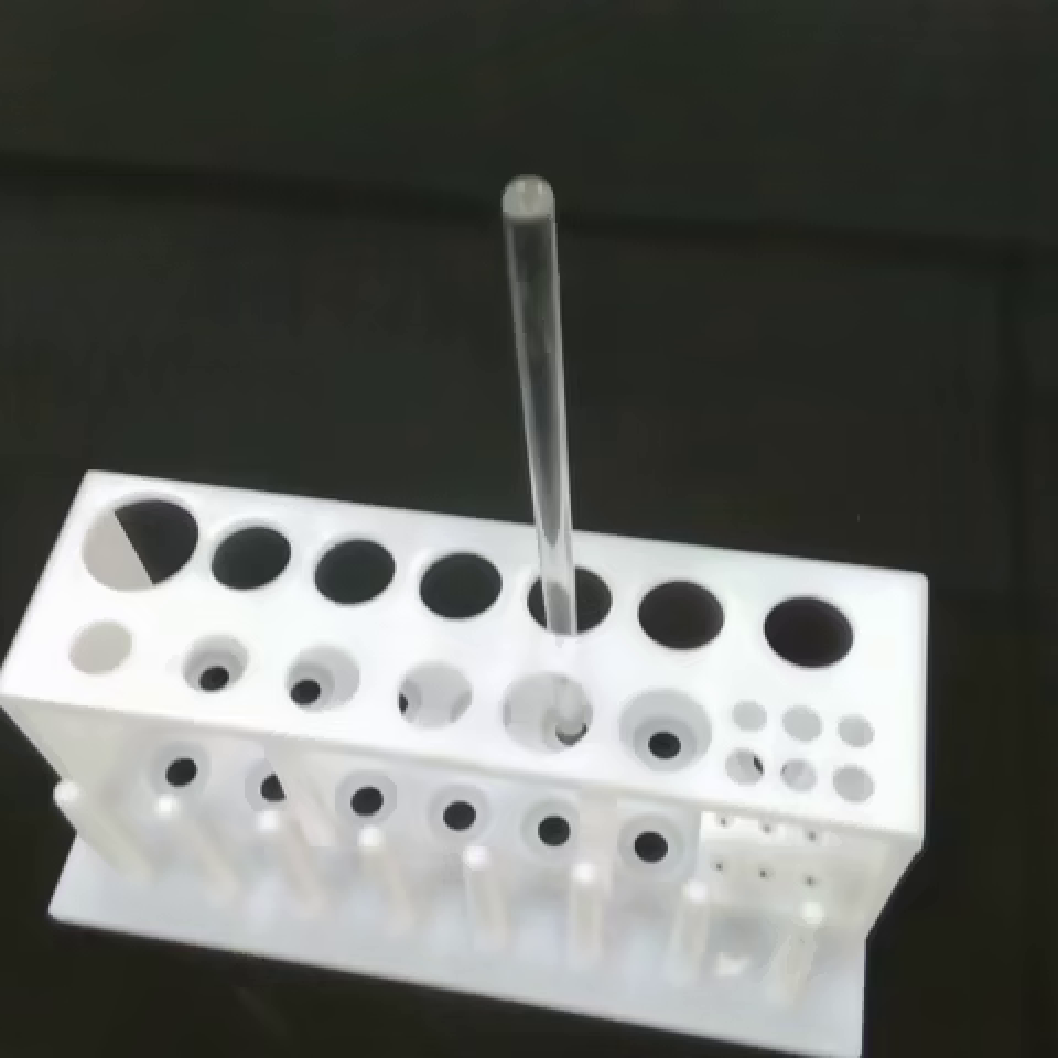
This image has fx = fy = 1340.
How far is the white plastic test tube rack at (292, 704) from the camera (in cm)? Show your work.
Actual span ≈ 22.5 cm
Opposite edges: (1, 702), (923, 821)
Apparent span = √((923 - 1)² + (821 - 702)²) = 930 px
Depth = focal length × actual span / apparent span = 1340 × 22.5 / 930 = 32.4 cm
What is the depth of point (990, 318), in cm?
50.1
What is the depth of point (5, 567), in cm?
46.3
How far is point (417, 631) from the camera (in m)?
0.340
